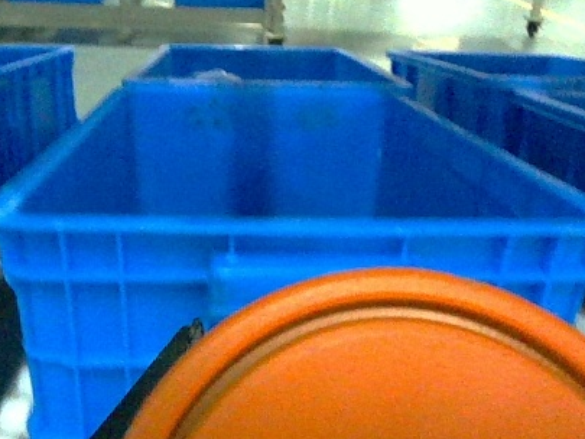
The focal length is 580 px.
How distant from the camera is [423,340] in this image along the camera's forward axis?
0.287 ft

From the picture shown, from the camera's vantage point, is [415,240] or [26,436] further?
[26,436]

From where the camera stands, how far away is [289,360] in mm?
86

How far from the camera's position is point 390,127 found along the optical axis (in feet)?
2.208

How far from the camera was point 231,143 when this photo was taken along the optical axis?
2.209 ft

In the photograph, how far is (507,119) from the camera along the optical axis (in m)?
0.728

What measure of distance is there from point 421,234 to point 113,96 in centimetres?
40.4

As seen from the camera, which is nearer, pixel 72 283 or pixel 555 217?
pixel 72 283

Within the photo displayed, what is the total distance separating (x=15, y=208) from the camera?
27.6 cm

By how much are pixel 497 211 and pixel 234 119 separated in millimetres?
345

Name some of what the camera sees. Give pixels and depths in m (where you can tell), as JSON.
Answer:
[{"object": "round orange cap", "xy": [390, 432], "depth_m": 0.080}, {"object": "crate", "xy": [304, 215]}]

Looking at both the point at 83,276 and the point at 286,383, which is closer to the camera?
the point at 286,383

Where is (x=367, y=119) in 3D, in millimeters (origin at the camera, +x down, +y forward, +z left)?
(-118, 687, -87)

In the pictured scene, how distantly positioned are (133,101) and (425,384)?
61.1cm

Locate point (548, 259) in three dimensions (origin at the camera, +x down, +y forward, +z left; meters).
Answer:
(0.020, 0.300, -0.128)

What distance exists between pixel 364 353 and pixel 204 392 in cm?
2.4

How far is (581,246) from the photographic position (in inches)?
11.87

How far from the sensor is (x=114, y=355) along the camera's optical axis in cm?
29.4
